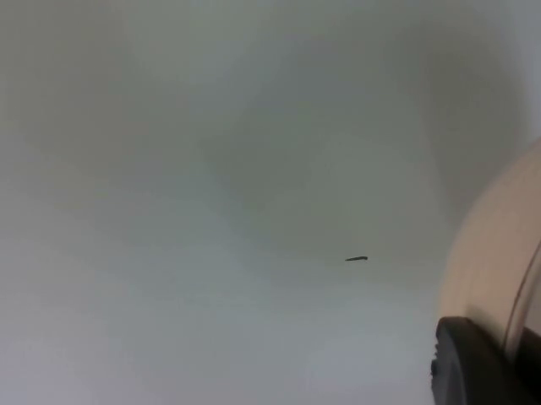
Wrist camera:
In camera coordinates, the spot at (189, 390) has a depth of 24.8 centimetres.
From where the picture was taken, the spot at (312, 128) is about 23.5 centimetres away.
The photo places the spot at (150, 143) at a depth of 22.6 centimetres.
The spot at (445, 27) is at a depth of 23.6 centimetres.
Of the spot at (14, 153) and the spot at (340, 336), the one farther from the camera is the spot at (340, 336).
